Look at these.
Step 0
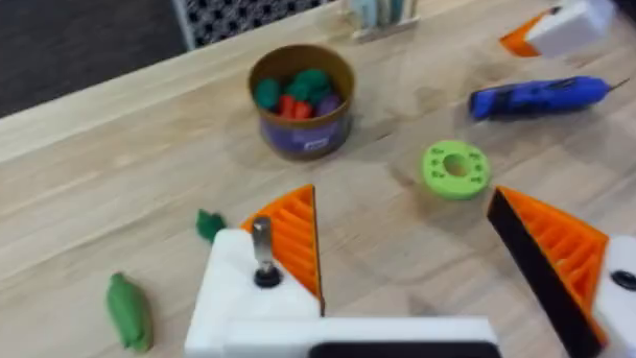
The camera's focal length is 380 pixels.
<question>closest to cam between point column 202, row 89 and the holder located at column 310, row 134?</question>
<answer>holder located at column 310, row 134</answer>
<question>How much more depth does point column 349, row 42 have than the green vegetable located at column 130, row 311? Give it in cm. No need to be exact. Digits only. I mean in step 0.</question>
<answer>27</answer>
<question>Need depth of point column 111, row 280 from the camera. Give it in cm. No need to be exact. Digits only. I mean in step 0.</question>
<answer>44</answer>
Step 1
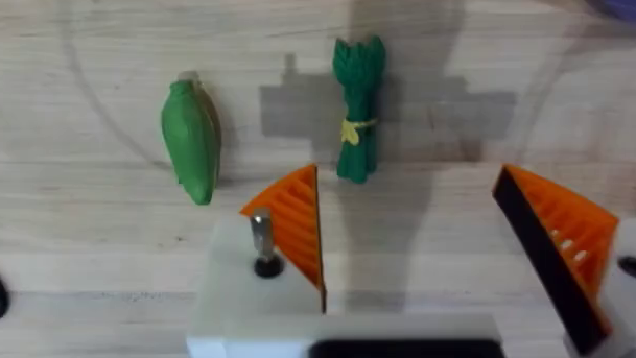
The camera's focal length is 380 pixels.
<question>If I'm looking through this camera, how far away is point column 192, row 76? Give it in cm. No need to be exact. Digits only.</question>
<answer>27</answer>
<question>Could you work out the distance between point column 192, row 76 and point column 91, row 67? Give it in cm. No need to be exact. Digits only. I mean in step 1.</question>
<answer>7</answer>
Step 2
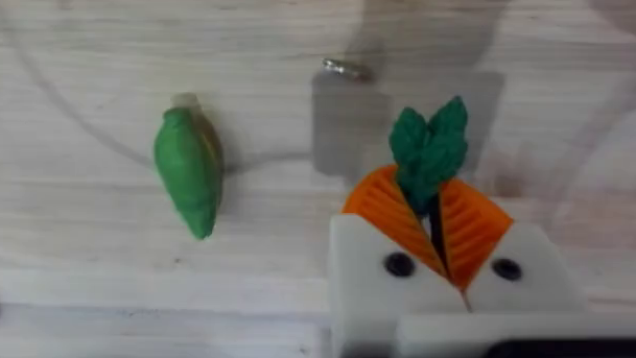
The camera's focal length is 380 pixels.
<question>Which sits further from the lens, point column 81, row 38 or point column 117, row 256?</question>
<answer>point column 117, row 256</answer>
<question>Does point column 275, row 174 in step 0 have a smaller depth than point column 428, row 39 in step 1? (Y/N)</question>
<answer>N</answer>
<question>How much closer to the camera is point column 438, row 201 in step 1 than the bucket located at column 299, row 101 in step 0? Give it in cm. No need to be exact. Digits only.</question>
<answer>21</answer>
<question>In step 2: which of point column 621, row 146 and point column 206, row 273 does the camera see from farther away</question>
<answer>point column 206, row 273</answer>
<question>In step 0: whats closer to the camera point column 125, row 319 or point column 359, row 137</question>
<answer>point column 125, row 319</answer>
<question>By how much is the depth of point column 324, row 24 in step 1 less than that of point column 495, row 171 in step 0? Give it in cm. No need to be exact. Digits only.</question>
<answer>26</answer>
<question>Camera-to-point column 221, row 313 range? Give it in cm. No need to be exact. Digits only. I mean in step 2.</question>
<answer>32</answer>
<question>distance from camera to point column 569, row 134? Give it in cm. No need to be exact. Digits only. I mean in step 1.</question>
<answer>29</answer>
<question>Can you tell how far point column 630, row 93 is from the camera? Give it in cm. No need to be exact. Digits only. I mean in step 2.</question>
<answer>22</answer>
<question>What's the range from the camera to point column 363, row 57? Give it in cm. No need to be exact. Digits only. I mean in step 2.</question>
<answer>21</answer>
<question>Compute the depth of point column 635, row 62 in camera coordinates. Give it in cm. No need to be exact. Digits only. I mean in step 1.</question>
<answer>27</answer>
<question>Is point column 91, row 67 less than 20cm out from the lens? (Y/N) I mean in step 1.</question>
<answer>N</answer>
